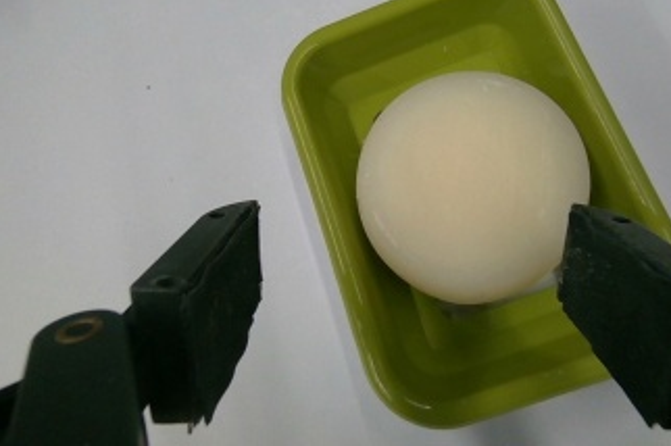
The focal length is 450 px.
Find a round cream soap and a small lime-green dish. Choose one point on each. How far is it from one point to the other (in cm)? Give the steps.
Round cream soap: at (476, 176), depth ≈ 11.9 cm
Small lime-green dish: at (459, 365), depth ≈ 13.8 cm
Offset across the image ≈ 5.7 cm
Depth offset = 13.8 - 11.9 = 1.9 cm
Total distance = √(offset across the image² + depth offset²) = √(5.7² + 1.9²) = 6.0 cm
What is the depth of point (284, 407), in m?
0.16
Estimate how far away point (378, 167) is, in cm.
13.2
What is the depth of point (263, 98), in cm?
19.1
